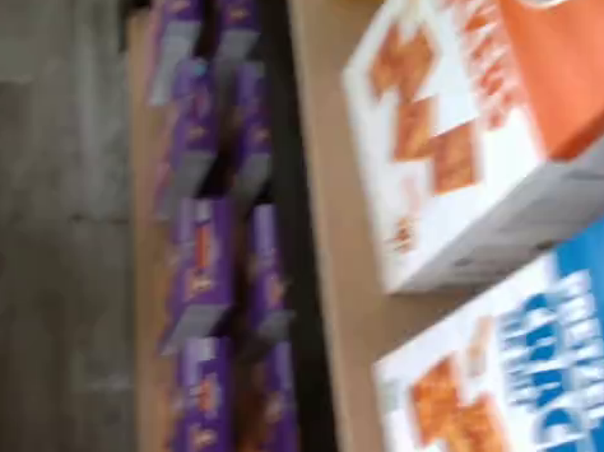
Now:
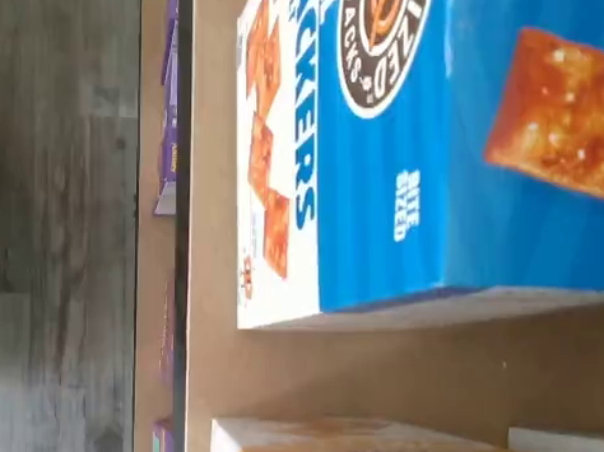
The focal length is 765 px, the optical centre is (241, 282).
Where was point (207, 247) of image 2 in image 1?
out of view
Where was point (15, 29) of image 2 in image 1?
[7, 313]
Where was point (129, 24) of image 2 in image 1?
[117, 302]
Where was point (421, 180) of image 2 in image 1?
out of view
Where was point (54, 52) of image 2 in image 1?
[45, 332]
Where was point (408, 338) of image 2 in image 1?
out of view
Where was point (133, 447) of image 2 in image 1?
out of view
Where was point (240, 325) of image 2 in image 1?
out of view
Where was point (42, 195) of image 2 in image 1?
out of view
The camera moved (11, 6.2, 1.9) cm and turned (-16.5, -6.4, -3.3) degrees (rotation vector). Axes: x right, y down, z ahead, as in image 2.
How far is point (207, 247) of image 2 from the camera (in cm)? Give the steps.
Same point in image 1: out of view, so can't triangulate
Estimated depth: about 33.8 cm
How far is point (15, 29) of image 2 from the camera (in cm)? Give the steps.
Same point in image 1: (7, 313)
Lens distortion: small
Corrected for the turn = (7, 313) rotated by (16.5, 6.4, 3.3) degrees = (97, 79)
Shift in x = 97 - 15 = 82 px
Pixels from centre = 97 - 241 = -144 px
Depth = (focal length * move right - pixels from centre * move ahead) / shift = (765 * 11 - (-144) * 1.9) / 82 = (8415 - (-273.6)) / 82 = 8688.6 / 82 = 106.0 cm
